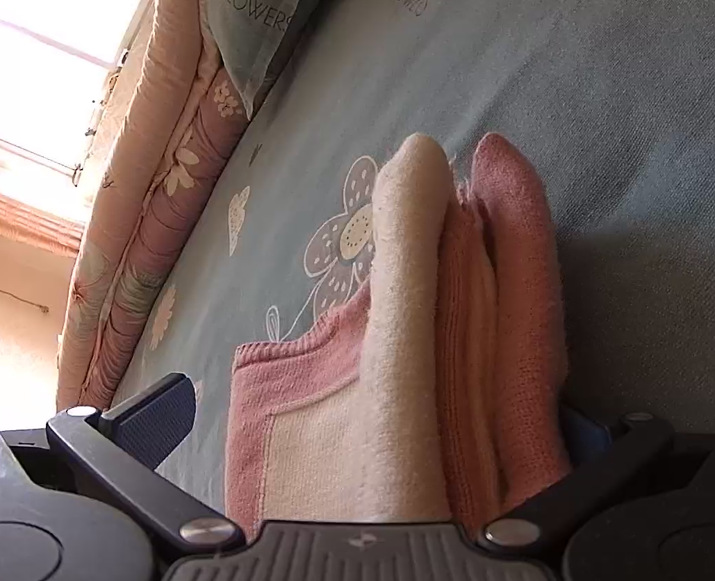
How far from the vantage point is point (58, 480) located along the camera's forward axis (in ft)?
0.28

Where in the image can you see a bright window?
(19, 14)

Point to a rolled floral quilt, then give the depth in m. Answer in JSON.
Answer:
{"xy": [158, 173], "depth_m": 0.988}

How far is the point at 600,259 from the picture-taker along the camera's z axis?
0.19 metres

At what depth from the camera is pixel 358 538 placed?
0.196 ft

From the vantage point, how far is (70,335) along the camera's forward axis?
48.30 inches

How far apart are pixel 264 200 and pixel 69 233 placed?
246.8 centimetres

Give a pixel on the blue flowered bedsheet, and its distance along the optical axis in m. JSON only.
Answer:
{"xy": [693, 96], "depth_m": 0.167}

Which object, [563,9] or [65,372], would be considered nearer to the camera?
[563,9]

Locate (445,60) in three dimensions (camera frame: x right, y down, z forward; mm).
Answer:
(65, -168, 354)

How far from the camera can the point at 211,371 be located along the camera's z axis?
1.995 ft

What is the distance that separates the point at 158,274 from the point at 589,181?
103.5 cm

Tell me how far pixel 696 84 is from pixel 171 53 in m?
0.87

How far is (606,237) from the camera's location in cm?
19.3

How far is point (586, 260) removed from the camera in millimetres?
200

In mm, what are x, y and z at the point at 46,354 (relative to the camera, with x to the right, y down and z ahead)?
(-1716, 376, 2497)

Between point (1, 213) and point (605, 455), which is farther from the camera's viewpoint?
point (1, 213)

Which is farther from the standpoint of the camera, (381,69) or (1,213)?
(1,213)

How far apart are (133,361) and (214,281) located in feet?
2.09

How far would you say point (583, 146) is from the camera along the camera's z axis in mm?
217
